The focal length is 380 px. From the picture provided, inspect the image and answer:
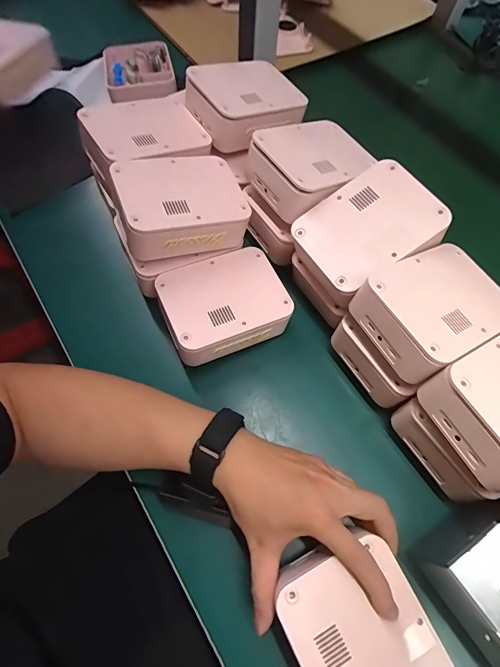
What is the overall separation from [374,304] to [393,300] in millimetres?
16

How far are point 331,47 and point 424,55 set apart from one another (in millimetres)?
194

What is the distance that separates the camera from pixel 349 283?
35.3cm

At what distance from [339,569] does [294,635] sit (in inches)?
2.17

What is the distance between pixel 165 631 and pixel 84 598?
0.314 ft

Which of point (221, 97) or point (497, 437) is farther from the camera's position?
point (221, 97)

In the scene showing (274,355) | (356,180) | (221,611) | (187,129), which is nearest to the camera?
(221,611)

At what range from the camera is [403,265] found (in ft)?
1.141

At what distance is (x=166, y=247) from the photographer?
14.75 inches

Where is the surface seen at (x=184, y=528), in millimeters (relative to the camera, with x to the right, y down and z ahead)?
(-61, 181, 350)

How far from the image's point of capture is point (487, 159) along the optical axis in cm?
69.8

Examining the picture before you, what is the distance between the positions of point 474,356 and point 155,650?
0.434m

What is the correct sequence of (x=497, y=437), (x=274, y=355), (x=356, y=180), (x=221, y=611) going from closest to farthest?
(x=497, y=437) < (x=221, y=611) < (x=356, y=180) < (x=274, y=355)

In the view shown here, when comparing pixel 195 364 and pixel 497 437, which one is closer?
pixel 497 437

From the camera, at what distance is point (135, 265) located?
39.8cm

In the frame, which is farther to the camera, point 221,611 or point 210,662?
point 210,662

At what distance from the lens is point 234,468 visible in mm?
304

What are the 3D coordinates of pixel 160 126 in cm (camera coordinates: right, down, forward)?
(-10.9, -25.3, 46.2)

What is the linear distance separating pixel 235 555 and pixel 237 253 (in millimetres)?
305

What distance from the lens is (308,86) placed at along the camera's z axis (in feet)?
1.982

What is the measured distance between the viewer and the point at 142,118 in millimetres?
451

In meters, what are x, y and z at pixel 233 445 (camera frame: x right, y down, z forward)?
(-0.014, 0.095, 0.320)

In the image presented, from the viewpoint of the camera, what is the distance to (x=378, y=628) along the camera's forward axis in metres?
0.274
